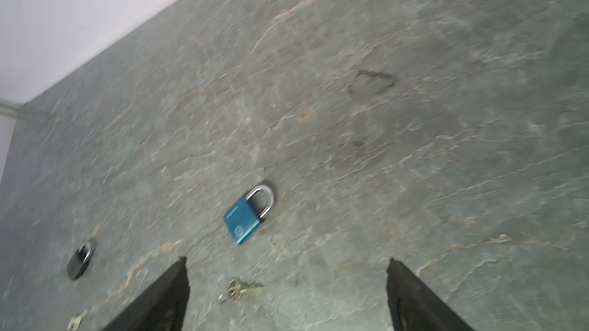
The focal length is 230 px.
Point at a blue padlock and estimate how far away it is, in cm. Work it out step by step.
Location: (241, 217)
Endpoints: (237, 200), (261, 222)
Apparent size = √((261 − 237)² + (222 − 200)²) = 33 px
Actual size ≈ 3.5 cm
Distance = focal length × actual size ÷ apparent size = 230 × 3.5 ÷ 33 = 24.4 cm
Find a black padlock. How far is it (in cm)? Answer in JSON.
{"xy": [79, 260], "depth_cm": 35.3}
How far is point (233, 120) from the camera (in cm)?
30.8
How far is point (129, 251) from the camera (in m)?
0.328
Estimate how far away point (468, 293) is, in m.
0.174
